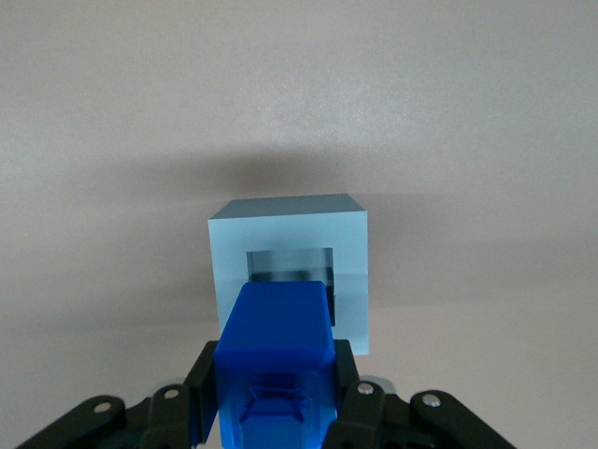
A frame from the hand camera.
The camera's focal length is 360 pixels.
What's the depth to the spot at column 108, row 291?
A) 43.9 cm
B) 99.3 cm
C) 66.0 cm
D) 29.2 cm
D) 29.2 cm

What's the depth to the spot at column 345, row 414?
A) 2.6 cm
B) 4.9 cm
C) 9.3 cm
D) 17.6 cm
C) 9.3 cm

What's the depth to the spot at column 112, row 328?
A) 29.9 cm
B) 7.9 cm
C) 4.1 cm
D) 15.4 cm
A) 29.9 cm

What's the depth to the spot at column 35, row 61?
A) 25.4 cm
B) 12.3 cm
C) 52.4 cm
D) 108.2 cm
A) 25.4 cm

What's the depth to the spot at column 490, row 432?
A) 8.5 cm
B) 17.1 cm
A) 8.5 cm

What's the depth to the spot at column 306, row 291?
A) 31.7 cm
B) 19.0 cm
B) 19.0 cm

